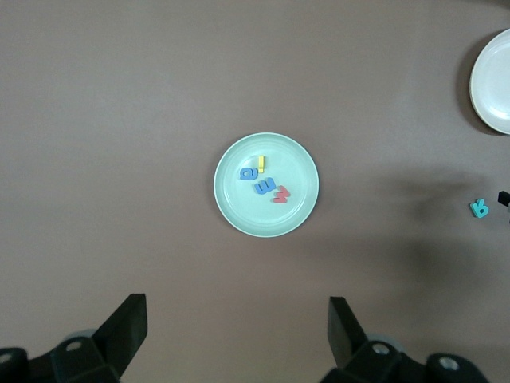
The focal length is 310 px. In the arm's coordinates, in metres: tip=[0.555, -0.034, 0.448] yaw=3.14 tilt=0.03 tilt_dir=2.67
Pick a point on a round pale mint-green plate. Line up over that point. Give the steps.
Round pale mint-green plate: at (252, 213)
Going straight down, the gripper lands at: (246, 203)
Offset right in the picture ≈ 0.011 m
Offset up in the picture ≈ -0.020 m
Picture right, in the arm's axes = (cos(yaw), sin(yaw)) = (cos(3.14), sin(3.14)) = (-1.000, 0.002)
Picture up, in the arm's axes = (-sin(yaw), cos(yaw)) = (-0.002, -1.000)
Move = offset right × picture right + offset up × picture up = 0.011 × (-1.000, 0.002) + (-0.020) × (-0.002, -1.000) = (-0.011, 0.020) m
Target = tip + move = (0.555, -0.034) + (-0.011, 0.020) = (0.544, -0.014) m
Distance to move = √((-0.011)² + 0.020²) = 0.023 m
Lined up already (within 0.02 m)? 0.023 ≥ 0.02, so no
